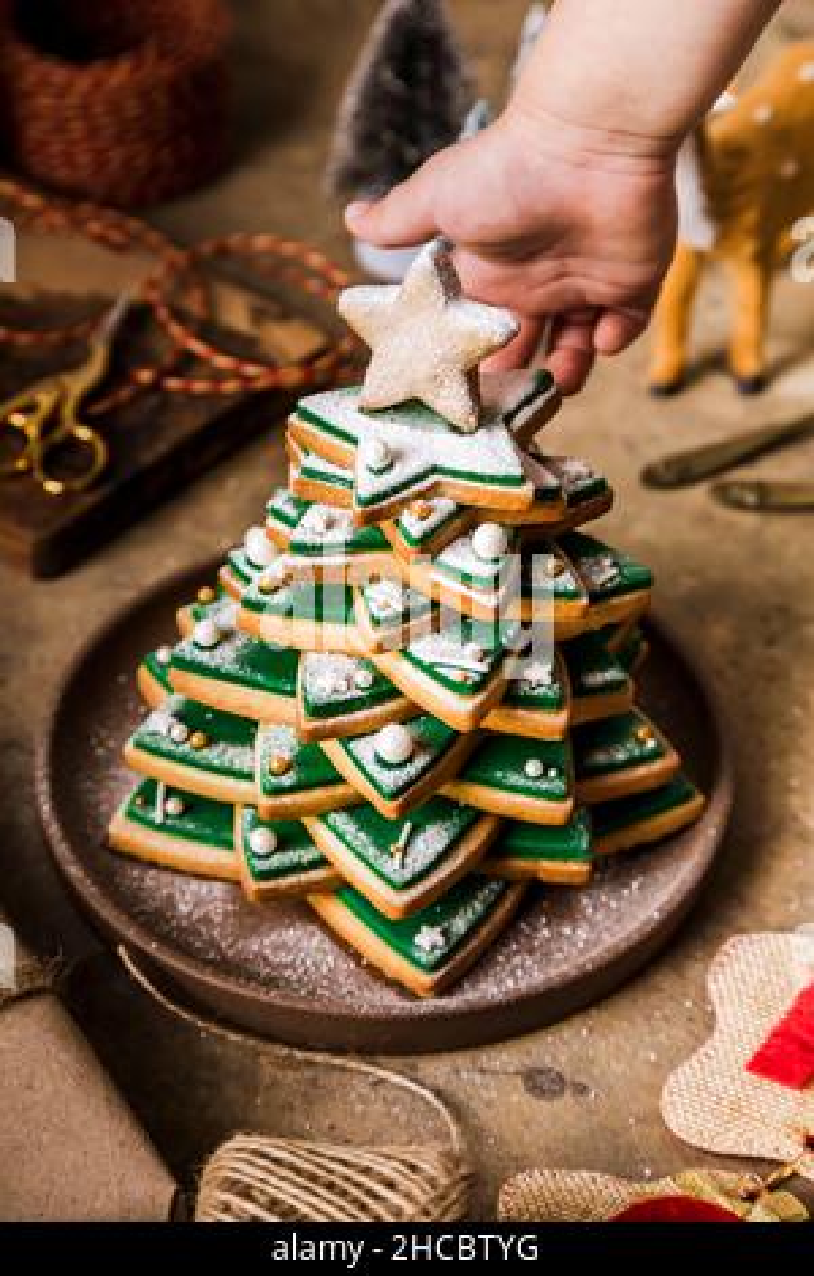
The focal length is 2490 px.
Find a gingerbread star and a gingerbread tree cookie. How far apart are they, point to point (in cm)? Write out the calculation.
Gingerbread star: pixel (427, 338), depth ≈ 66.7 cm
Gingerbread tree cookie: pixel (408, 661), depth ≈ 68.2 cm
Offset across the image ≈ 8.7 cm
Depth offset = 68.2 - 66.7 = 1.5 cm
Straight-line distance = √(offset across the image² + depth offset²) = √(8.7² + 1.5²) = 8.8 cm
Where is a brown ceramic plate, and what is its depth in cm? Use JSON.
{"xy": [294, 943], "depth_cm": 73.7}
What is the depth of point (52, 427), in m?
0.913
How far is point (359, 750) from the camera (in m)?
0.699
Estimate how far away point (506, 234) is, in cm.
80.3
